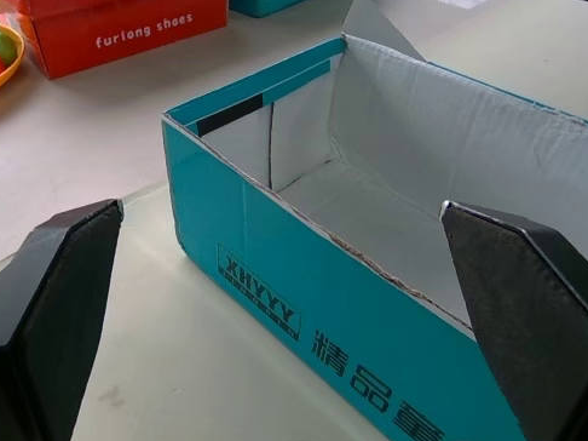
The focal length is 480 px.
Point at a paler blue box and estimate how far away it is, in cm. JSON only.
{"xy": [313, 169], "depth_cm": 31.7}
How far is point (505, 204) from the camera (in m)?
0.243
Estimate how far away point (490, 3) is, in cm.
55.9
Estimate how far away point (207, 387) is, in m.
0.208
